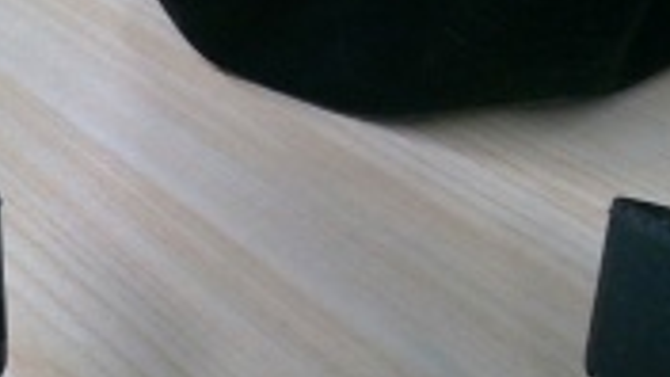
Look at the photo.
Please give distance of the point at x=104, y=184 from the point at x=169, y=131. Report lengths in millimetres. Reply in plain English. The 3D distance between the point at x=104, y=184 and the point at x=169, y=131 comes to 17 mm.
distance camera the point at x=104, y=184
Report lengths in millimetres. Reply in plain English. The camera sees the point at x=104, y=184 at a depth of 152 mm.
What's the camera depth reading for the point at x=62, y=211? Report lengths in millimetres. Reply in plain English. By my estimate, the point at x=62, y=211 is 148 mm from the camera.
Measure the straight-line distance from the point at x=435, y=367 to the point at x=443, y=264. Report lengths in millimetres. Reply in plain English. The point at x=443, y=264 lies at a distance from the point at x=435, y=367 of about 18 mm.
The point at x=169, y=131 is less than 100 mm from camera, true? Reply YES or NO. NO
